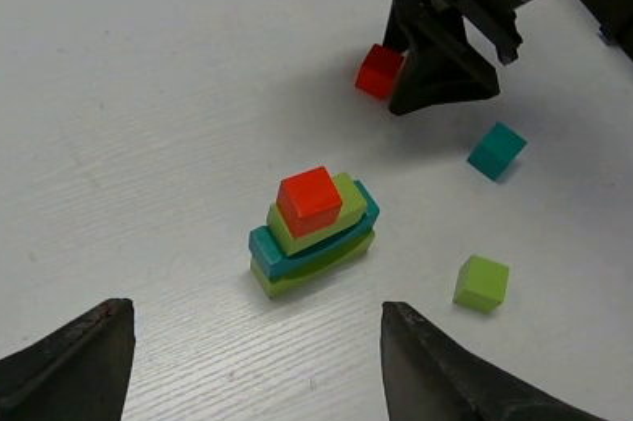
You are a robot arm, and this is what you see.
> What forward distance along the approach axis separates the fingertips from the lime-green cube at pixel (480, 289), in cm? Number only.
14.3
> Tell me how much farther the gripper must advance to line up with the teal cube at pixel (503, 144). (Unit: cm) Number only.
24.6
> lateral delta fingertips to the teal cube at pixel (503, 144)
(Unit: cm) Number only. Use signs: + is right.
15.8
> Looking at the gripper, is the lime-green cube at pixel (480, 289) off to its left or its right?
right
